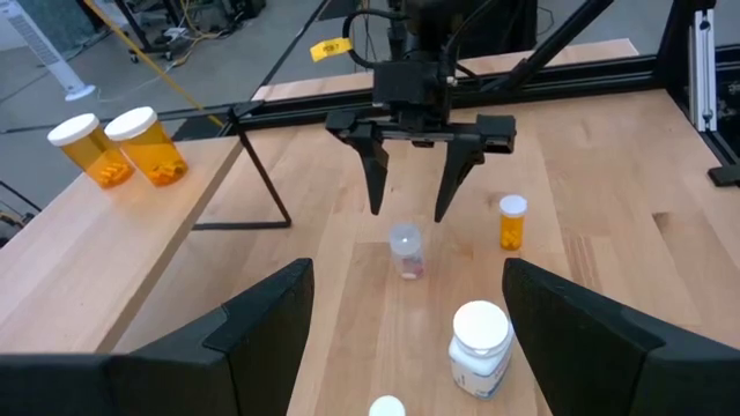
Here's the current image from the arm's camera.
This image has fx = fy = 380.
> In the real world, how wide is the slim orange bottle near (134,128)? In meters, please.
0.041m
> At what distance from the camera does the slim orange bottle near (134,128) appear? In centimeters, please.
32.8cm
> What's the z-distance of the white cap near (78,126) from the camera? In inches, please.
14.1in
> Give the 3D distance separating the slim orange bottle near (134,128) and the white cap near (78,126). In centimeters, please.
8.1cm
